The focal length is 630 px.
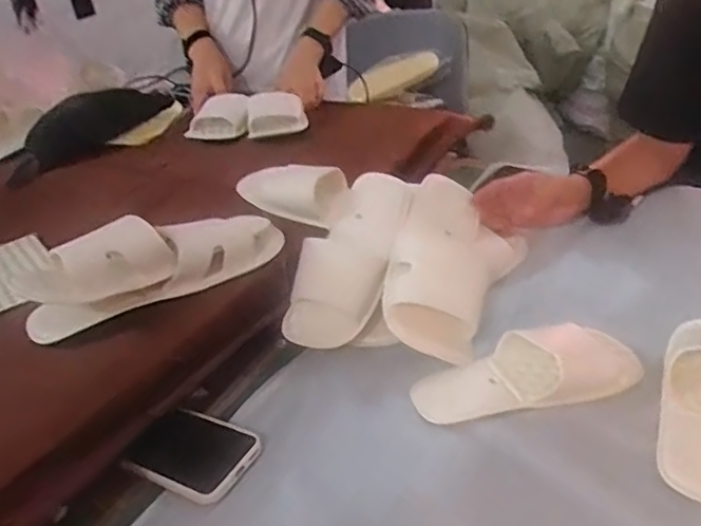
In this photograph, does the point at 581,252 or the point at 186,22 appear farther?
the point at 186,22

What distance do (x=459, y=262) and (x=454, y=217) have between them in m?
0.07

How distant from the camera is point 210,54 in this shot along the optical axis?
1.09m

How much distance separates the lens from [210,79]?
1.09m

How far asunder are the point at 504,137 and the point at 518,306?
1281 mm

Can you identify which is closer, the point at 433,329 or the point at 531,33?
the point at 433,329

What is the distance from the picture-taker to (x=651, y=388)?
0.62 metres

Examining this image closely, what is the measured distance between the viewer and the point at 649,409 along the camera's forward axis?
589mm

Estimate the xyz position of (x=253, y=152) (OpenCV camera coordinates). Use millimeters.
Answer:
(-164, -188, 1073)

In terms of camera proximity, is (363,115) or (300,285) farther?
(363,115)

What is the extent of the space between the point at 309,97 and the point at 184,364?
0.59 meters

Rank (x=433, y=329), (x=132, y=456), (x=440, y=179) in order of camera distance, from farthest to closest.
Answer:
(x=440, y=179) > (x=433, y=329) > (x=132, y=456)

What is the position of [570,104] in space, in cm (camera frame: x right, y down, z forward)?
(91.2, -65.8, 261.3)

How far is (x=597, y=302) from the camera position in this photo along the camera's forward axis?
75.8 cm

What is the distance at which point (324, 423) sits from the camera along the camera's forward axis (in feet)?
2.04

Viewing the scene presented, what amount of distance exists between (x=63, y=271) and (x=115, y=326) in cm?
7.8

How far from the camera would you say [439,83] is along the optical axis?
167.0cm

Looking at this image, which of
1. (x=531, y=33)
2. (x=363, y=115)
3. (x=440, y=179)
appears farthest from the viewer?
(x=531, y=33)

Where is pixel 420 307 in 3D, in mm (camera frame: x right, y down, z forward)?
(76, 48, 682)

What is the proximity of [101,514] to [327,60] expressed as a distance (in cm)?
87.0

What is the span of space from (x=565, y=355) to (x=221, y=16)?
834mm

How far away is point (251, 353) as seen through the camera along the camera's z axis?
0.71 m

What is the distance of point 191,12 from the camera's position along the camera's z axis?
114.8 centimetres
